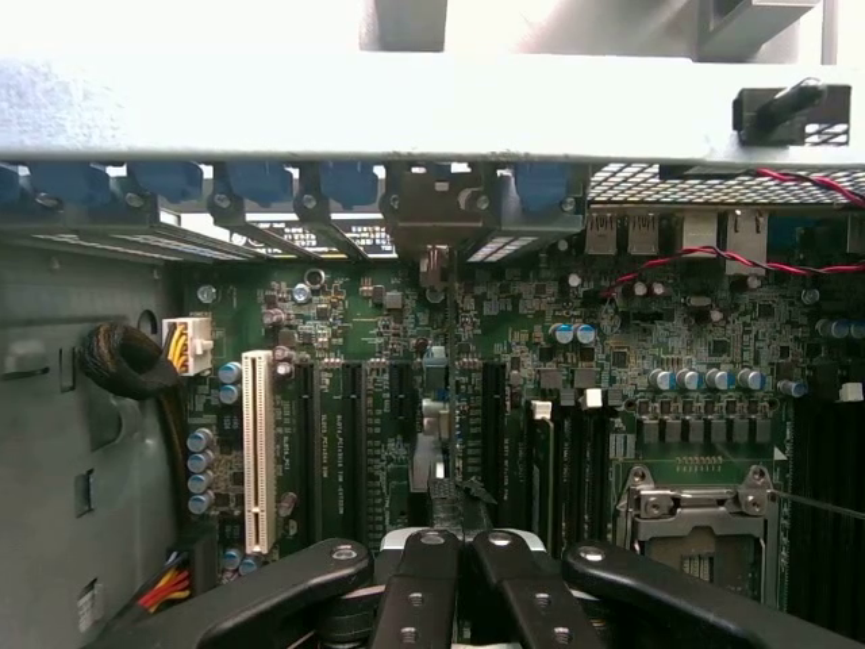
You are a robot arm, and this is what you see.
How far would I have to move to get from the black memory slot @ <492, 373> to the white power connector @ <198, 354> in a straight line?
around 12.4 centimetres
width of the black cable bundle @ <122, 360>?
around 2.9 centimetres
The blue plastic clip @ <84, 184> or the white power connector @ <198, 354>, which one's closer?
the blue plastic clip
